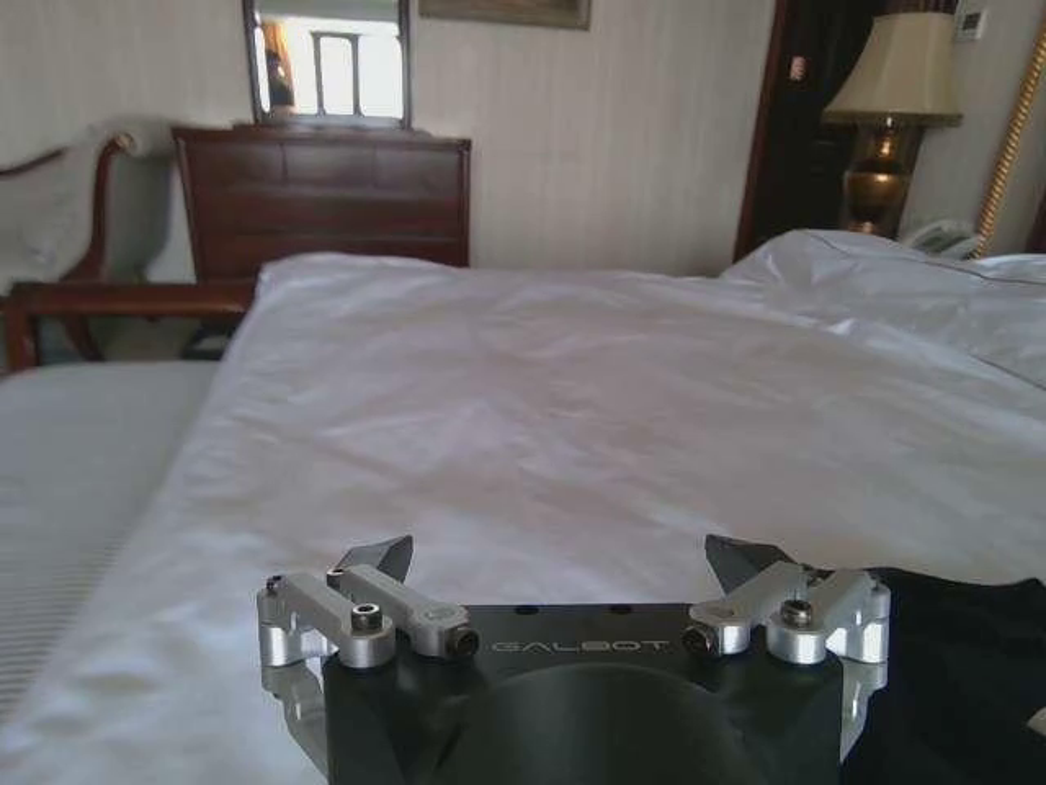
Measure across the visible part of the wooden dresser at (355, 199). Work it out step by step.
True span ≈ 110.8 cm
Opposite edges: (187, 204), (468, 196)
Span in pixels = sqrt((468 - 187)^2 + (204 - 196)^2) = 281 px
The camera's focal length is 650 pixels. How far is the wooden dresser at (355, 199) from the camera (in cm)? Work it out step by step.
Distance from the camera = focal length * true span / span in pixels = 650 * 110.8 / 281 = 256.3 cm
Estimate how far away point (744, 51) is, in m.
3.170
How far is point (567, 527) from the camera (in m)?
0.472
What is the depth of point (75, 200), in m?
2.245
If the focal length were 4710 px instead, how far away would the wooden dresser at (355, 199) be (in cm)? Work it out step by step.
Distance from the camera = focal length * true span / span in pixels = 4710 * 110.8 / 281 = 1857.2 cm
